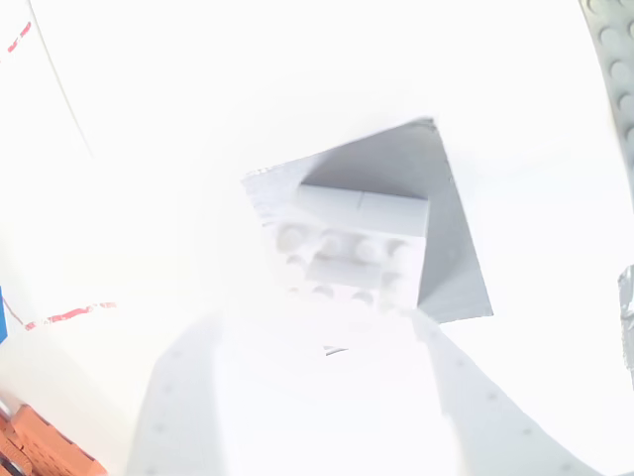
camera depth of the spot at pixel (45, 289) = 17.2 cm
the spot at pixel (547, 260) depth = 13.0 cm
the spot at pixel (310, 166) to the spot at pixel (354, 446) straight line = 10.3 cm
